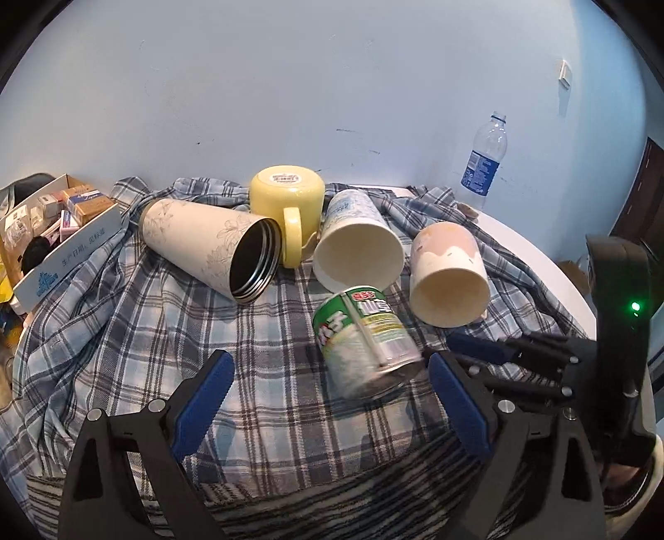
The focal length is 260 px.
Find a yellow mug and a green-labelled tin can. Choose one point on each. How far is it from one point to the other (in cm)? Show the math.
Yellow mug: pixel (286, 194), depth ≈ 24.2 cm
Green-labelled tin can: pixel (369, 353), depth ≈ 16.3 cm
Offset across the image ≈ 15.1 cm
Depth offset = 24.2 - 16.3 = 7.9 cm
Straight-line distance = √(offset across the image² + depth offset²) = √(15.1² + 7.9²) = 17.0 cm
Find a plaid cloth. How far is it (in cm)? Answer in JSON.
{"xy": [128, 325], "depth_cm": 19.3}
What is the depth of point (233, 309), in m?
0.238
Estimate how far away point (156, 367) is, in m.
0.178
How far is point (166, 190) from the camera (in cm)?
31.6
